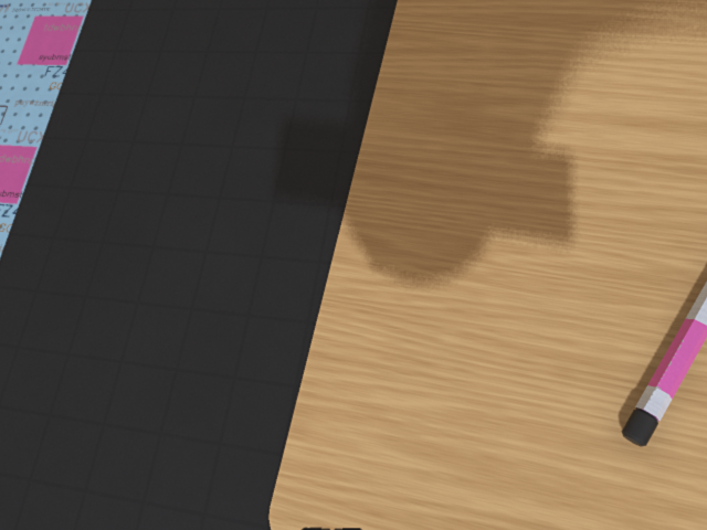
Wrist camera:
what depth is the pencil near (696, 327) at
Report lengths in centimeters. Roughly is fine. 21 cm.
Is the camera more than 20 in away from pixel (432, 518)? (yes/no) No.
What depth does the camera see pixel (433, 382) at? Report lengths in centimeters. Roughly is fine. 22 cm.
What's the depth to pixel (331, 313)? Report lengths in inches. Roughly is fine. 10 in.
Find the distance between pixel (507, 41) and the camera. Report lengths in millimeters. 265 mm.
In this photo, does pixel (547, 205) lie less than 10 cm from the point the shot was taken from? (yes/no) No.
